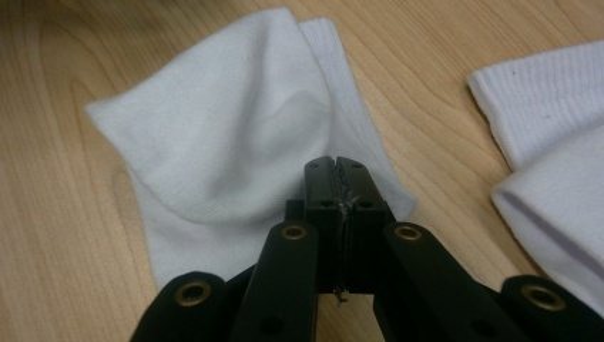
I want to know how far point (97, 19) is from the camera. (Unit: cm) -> Its depth is about 14.5 cm.
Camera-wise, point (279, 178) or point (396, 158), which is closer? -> Point (279, 178) is nearer.
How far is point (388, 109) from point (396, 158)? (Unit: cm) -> Around 2.3 cm.
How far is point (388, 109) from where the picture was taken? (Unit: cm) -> Maybe 13.1 cm.
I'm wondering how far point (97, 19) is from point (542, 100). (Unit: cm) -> I get 20.1 cm.
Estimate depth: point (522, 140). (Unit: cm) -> It's about 12.0 cm away.
